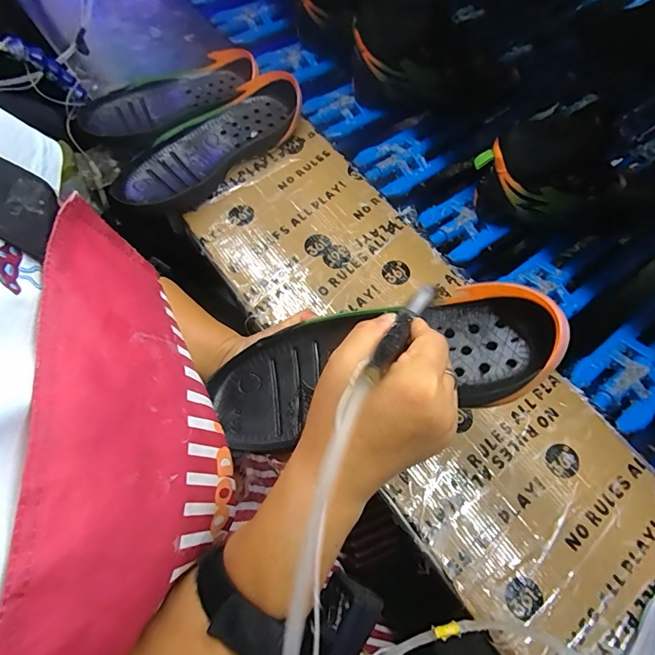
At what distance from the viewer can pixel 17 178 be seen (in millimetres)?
213

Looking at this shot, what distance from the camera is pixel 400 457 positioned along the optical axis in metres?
0.225

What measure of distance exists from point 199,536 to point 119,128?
22.87 inches

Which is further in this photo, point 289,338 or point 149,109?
point 149,109

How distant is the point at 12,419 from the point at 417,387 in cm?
17.7

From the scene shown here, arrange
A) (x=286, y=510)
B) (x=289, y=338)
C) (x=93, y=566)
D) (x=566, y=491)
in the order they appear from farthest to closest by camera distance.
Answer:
(x=566, y=491)
(x=289, y=338)
(x=286, y=510)
(x=93, y=566)

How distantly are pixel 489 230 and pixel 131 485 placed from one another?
0.558 meters

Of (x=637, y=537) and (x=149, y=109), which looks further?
(x=149, y=109)

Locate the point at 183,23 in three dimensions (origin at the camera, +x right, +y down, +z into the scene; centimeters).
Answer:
(-24.8, -52.4, 72.9)

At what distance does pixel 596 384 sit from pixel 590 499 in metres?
0.155

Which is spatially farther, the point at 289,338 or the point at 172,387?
the point at 289,338

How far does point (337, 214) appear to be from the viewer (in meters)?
0.560

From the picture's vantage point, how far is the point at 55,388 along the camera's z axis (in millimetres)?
191

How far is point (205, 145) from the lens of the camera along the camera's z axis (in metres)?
0.582

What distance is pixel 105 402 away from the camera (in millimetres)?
209

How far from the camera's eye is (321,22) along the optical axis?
697 millimetres

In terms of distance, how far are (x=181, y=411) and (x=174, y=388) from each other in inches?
0.57

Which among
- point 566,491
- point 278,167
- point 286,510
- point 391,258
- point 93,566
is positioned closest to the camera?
point 93,566

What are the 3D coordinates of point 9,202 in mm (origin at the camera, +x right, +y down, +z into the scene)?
(-157, -61, 209)

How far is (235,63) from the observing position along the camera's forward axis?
0.626m

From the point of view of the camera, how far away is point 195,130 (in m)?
0.587

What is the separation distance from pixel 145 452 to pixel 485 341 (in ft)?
0.823

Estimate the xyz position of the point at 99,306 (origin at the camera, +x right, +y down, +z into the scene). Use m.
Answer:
(-0.124, -0.011, 0.231)
